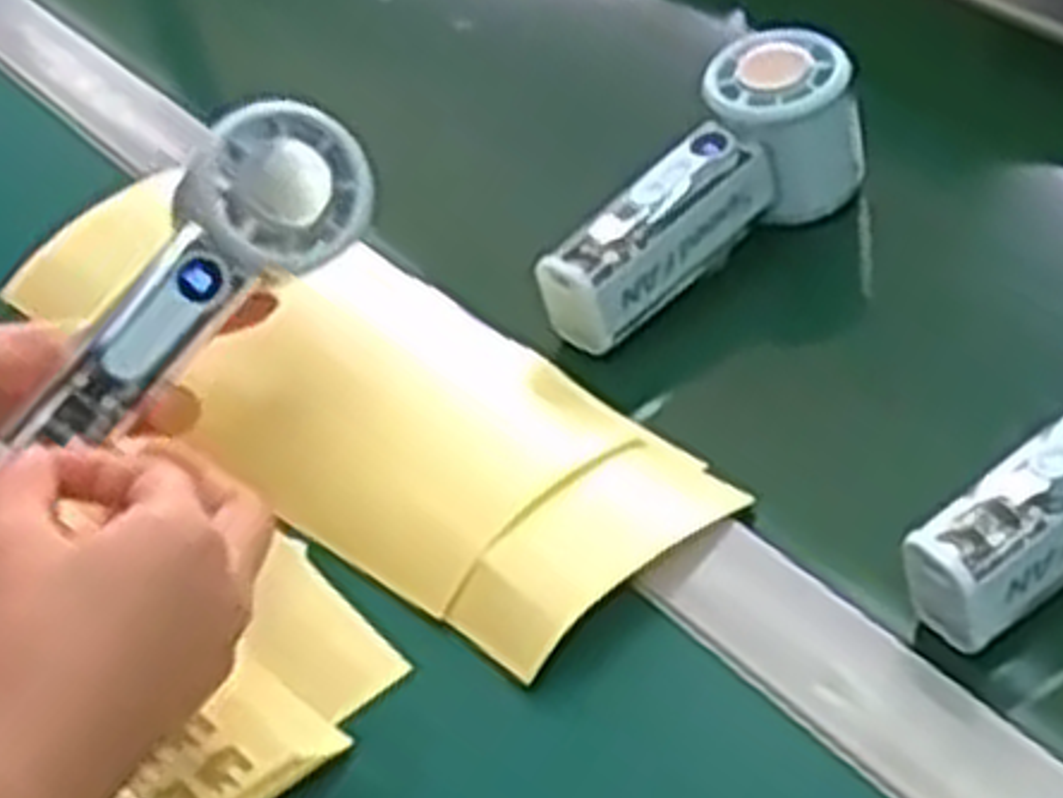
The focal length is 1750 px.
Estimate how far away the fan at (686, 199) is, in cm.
68.0
